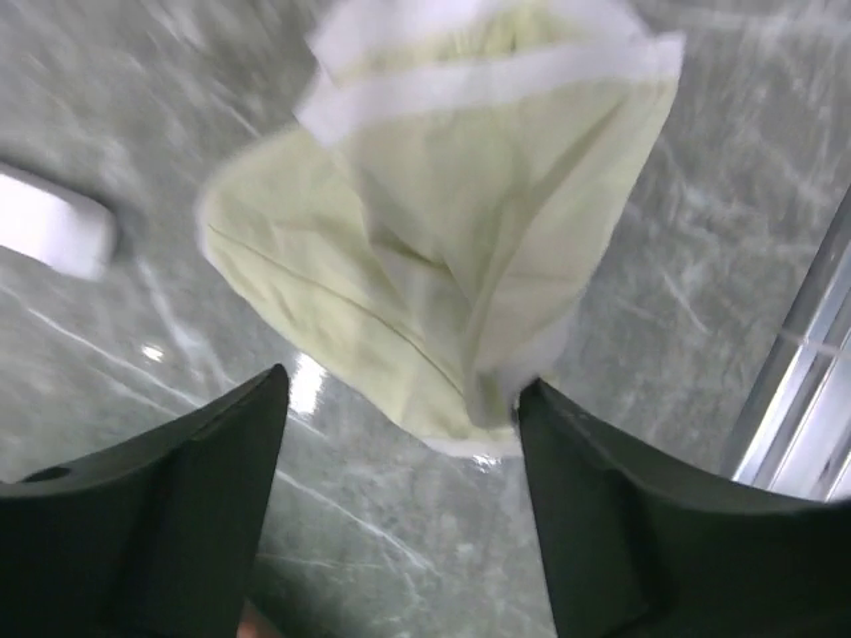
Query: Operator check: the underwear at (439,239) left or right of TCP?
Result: right
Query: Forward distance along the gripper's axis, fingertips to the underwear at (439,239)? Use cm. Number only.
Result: 5
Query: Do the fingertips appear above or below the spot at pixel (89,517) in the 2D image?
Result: above
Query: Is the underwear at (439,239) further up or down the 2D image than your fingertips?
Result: up
